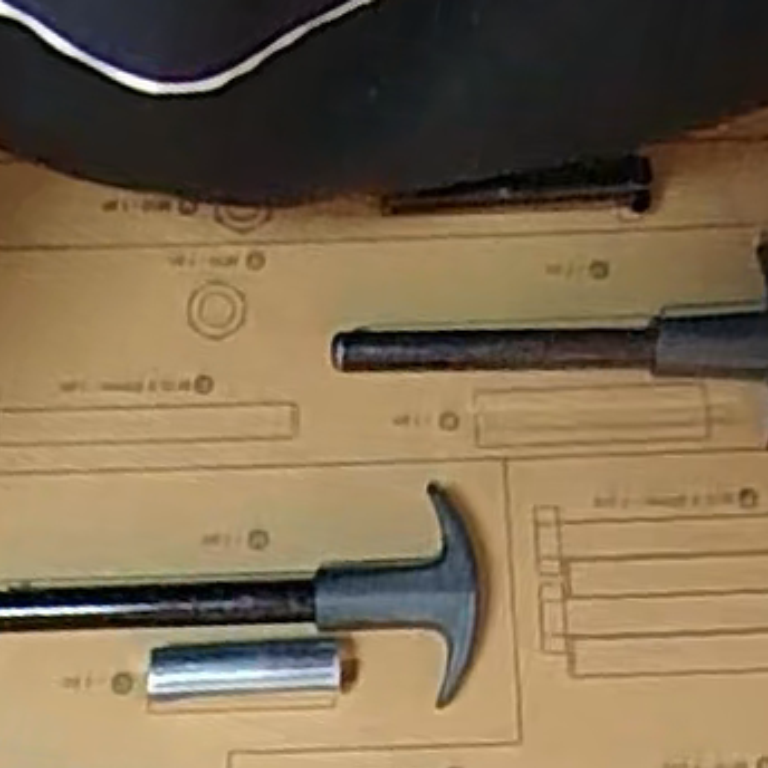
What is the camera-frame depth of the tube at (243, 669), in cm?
36.8
